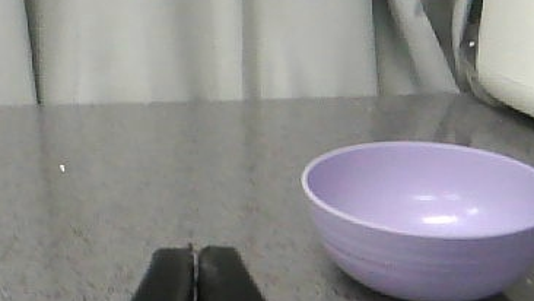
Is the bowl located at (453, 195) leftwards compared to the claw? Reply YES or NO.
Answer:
NO
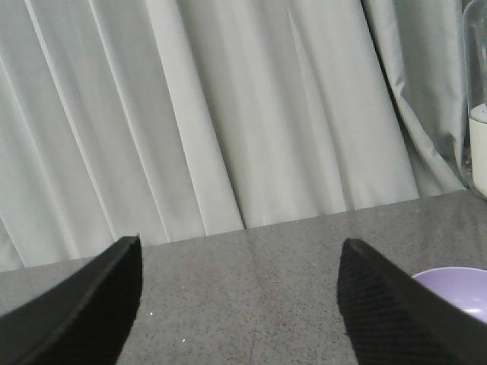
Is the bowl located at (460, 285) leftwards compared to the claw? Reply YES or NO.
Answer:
NO
